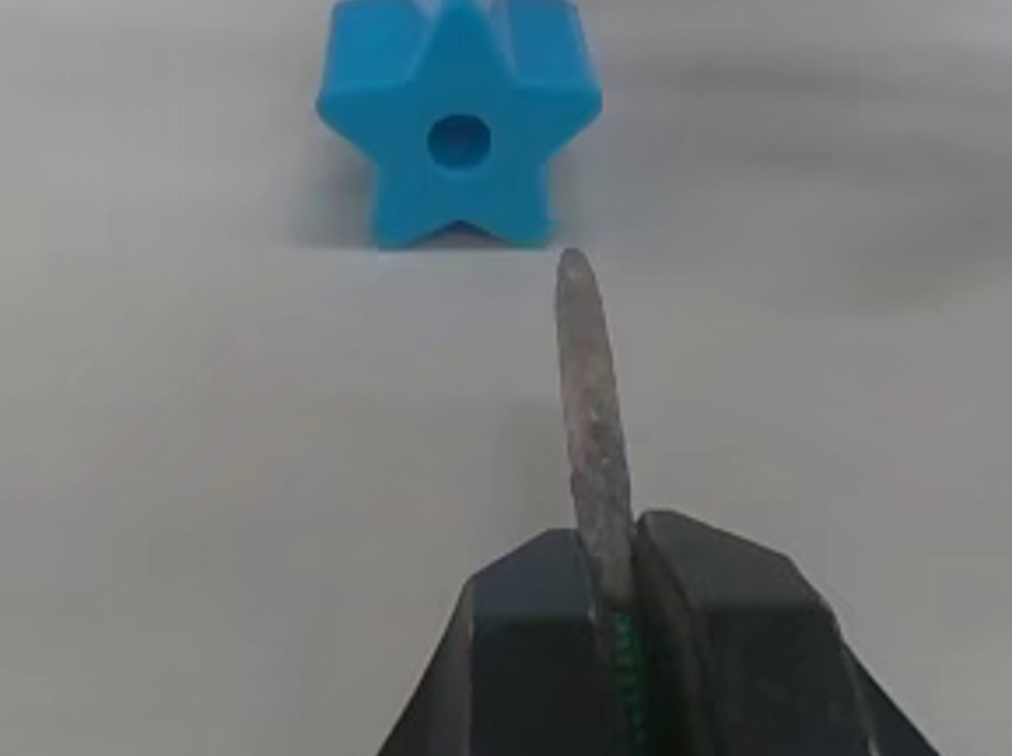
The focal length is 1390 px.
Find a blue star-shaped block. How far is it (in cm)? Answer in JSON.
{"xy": [456, 78], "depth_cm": 15.8}
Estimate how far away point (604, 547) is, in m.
0.101
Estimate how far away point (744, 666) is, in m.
0.074
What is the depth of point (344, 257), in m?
0.171
